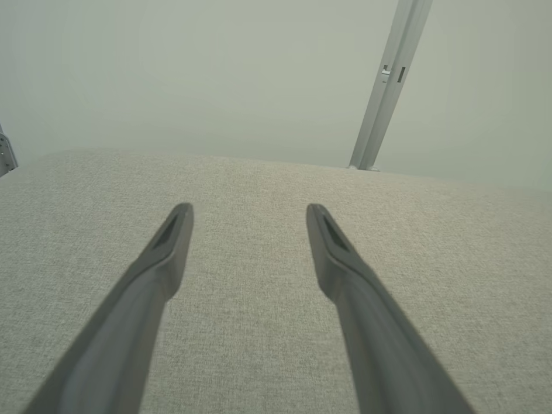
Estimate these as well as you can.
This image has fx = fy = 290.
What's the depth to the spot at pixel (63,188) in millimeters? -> 319 mm
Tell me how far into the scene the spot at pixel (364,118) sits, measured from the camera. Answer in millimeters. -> 749 mm
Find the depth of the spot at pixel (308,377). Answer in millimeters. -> 195 mm
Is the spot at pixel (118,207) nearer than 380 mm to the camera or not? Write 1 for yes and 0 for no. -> 1
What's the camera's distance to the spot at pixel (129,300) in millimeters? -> 64 mm
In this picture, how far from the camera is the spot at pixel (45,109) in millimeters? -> 655 mm
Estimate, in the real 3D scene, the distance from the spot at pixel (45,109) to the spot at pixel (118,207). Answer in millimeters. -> 606 mm
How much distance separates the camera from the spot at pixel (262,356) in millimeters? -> 199 mm
